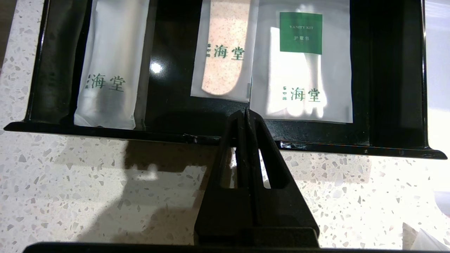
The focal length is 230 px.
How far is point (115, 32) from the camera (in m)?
0.155
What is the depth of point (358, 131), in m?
0.173
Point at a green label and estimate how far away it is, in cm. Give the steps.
Position in the image: (300, 24)
Edges: (280, 32), (321, 33)
Size in pixels = √((321 − 280)² + (33 − 32)²) = 41 px
Physical size ≈ 3.2 cm
Depth = focal length × physical size ÷ size in pixels = 230 × 3.2 ÷ 41 = 18.0 cm
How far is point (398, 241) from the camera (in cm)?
19.6
